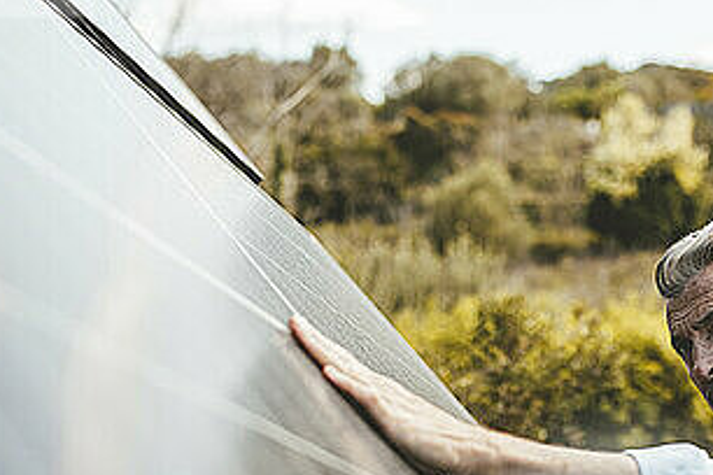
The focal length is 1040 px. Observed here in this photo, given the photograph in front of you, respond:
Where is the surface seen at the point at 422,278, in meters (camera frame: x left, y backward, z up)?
(-0.91, -14.11, -0.56)

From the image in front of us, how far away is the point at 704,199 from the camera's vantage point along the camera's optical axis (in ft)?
92.2

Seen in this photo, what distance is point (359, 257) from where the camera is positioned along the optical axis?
1420cm

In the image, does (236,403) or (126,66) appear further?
(126,66)

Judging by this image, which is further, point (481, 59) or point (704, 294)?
point (481, 59)

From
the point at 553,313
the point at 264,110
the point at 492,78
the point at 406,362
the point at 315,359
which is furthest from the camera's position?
the point at 492,78

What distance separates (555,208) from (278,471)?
2928cm

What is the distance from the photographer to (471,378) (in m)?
7.89

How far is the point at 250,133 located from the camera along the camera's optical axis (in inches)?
901

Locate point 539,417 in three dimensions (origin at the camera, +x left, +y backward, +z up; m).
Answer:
(-1.42, -7.92, -1.40)

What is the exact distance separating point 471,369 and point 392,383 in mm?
6510

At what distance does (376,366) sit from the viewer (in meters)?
2.06

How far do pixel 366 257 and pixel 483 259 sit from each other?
7.52 feet

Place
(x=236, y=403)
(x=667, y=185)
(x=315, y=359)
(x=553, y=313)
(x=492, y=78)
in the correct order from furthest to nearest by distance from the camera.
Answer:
(x=492, y=78) > (x=667, y=185) > (x=553, y=313) > (x=315, y=359) > (x=236, y=403)

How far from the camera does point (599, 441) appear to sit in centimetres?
800

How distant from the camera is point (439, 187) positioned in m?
28.8

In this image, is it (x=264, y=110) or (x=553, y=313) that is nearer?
(x=553, y=313)

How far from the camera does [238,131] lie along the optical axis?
74.4 feet

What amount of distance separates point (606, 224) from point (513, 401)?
20.8 m

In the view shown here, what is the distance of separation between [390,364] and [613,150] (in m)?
27.3

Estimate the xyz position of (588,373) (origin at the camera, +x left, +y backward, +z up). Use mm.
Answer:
(-1883, -8259, -1104)

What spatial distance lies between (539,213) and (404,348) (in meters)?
27.6

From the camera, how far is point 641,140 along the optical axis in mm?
28612
